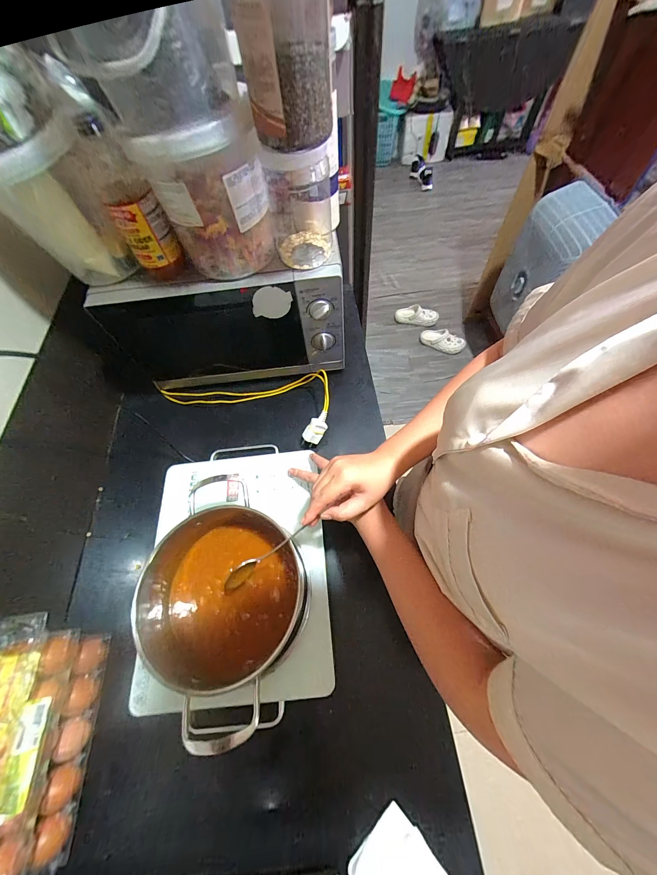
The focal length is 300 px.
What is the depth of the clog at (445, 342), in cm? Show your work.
Endpoints: (421, 331), (464, 350)
True size ≈ 26.0 cm
Size in pixels = sqrt((464 - 421)^2 + (350 - 331)^2) = 47 px
Distance = focal length * true size / size in pixels = 300 * 26.0 / 47 = 166.0 cm
